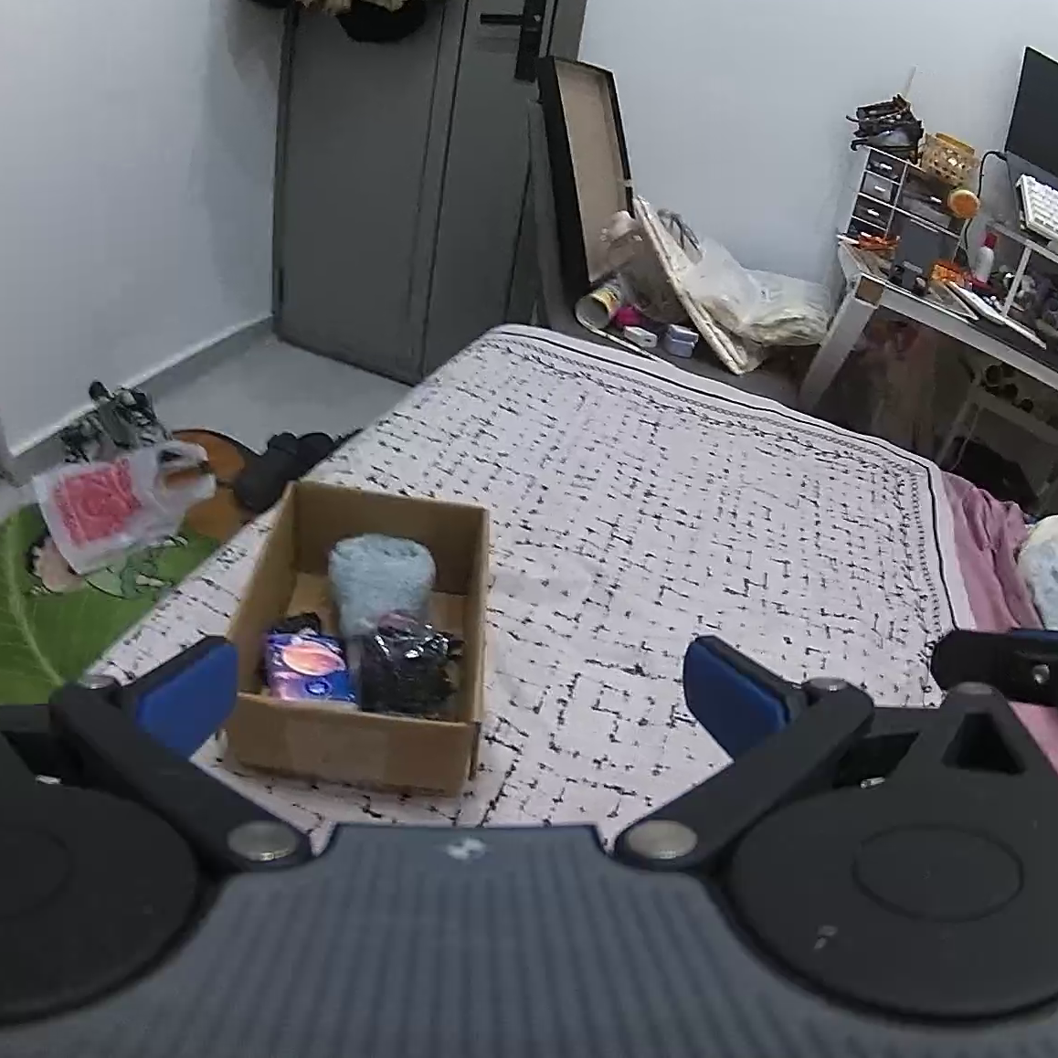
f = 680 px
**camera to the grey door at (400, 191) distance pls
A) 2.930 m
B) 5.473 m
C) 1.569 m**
C

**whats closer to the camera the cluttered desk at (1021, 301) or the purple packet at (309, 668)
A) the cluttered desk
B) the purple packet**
B

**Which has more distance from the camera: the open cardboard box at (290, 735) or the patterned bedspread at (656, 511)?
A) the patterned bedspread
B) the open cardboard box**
A

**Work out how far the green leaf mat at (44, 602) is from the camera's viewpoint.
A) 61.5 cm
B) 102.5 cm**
B

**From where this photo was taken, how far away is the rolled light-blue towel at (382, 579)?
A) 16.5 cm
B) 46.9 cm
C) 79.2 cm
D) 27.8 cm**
B

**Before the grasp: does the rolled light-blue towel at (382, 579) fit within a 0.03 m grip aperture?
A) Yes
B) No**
B

